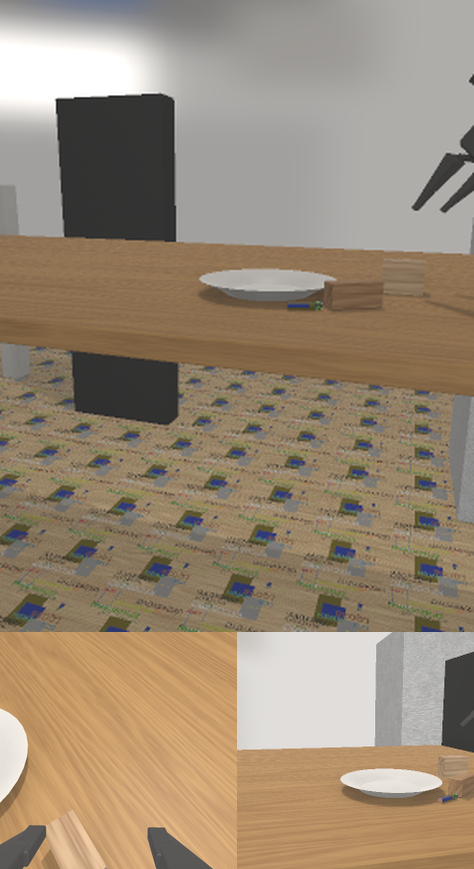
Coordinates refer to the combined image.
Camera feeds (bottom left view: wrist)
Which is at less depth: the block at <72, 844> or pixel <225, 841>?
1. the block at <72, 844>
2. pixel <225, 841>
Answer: 1
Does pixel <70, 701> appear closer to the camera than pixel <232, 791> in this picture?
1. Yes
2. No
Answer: 2
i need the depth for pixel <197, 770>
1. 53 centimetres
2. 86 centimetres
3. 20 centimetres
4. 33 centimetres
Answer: 4
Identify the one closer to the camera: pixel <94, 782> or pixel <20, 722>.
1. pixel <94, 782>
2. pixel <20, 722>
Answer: 1
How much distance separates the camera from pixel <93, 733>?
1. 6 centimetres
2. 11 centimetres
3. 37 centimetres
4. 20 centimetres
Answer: 3
